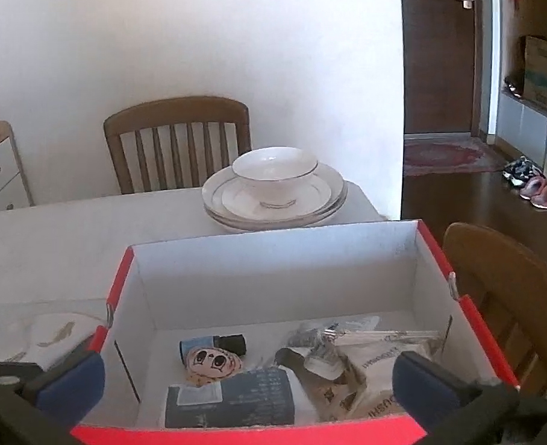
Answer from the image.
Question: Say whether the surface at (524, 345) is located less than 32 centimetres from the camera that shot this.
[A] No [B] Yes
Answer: A

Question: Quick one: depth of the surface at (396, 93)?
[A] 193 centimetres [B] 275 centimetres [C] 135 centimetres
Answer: C

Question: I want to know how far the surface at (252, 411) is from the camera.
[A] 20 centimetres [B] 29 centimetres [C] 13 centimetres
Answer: B

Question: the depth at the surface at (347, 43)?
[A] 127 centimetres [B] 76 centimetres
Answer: A

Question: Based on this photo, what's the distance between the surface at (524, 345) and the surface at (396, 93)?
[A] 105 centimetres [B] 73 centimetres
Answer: A

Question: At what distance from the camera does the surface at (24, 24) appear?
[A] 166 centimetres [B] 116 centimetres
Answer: B

